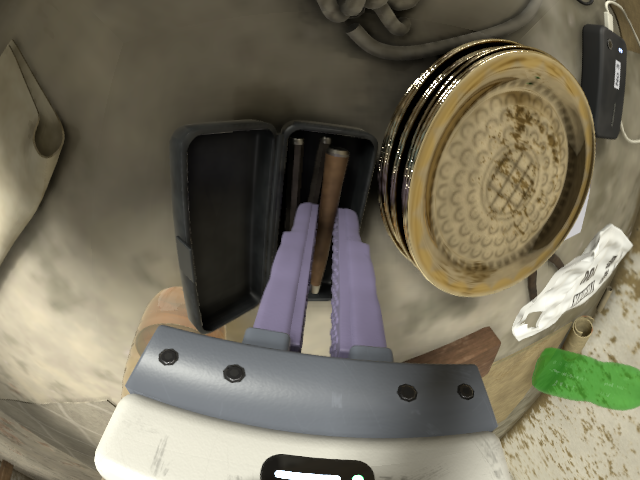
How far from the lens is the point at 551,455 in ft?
1.837

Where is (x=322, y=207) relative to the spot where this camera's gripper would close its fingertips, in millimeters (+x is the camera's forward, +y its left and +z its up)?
(-10, 2, 6)

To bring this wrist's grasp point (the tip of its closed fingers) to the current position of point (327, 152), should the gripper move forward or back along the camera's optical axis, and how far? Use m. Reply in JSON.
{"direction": "back", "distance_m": 0.025}

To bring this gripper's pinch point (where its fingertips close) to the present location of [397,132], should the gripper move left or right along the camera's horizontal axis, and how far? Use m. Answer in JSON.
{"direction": "right", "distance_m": 0.035}

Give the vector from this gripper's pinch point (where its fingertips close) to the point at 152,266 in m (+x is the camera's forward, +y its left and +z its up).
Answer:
(0.009, 0.119, -0.030)

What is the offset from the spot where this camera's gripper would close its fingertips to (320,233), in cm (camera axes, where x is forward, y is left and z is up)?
(-0.3, 0.3, -0.8)

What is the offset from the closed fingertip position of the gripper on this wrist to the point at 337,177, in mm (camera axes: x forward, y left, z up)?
(-21, -5, 20)

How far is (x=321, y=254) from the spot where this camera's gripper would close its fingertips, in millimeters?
21

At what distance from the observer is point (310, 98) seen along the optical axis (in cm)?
14.3

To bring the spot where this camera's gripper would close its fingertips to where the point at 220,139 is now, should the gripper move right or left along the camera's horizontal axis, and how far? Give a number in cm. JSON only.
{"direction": "left", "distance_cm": 4.9}

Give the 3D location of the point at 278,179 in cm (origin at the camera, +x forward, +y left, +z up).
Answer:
(14.2, 2.1, 3.0)

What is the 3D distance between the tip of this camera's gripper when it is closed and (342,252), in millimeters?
49

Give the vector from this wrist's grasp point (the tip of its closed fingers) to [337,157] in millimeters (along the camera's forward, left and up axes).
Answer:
(-27, -5, 29)

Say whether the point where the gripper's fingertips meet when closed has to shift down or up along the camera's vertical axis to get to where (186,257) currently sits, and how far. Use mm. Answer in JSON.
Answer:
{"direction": "down", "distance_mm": 20}

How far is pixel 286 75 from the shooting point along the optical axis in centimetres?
13.4

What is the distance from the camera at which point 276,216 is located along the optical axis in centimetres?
15.4

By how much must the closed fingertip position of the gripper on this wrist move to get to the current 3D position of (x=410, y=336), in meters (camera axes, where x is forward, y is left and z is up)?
(0.102, -0.086, -0.108)

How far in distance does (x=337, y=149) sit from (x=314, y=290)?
0.092 m
